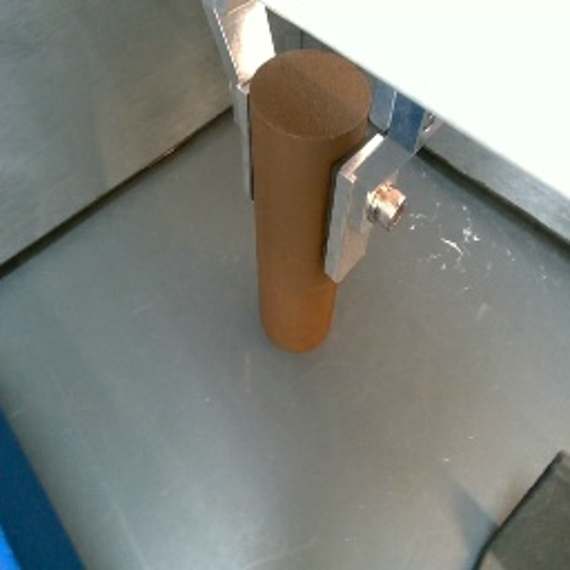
Tell me how far into the scene the spot at (65, 366) sits, measured from the camera. Give it in mm. Just the number.
179
The spot at (386, 475) is further than the spot at (388, 56) by how much, in mm? Just the number.
80
Give me the depth of the spot at (136, 107). Give it in mm. Just the number.
235
